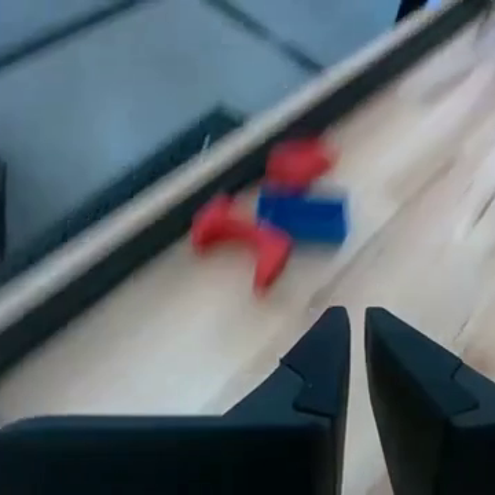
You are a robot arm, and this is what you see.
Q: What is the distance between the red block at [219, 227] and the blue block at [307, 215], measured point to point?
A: around 64 millimetres
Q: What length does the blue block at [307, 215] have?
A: around 63 millimetres
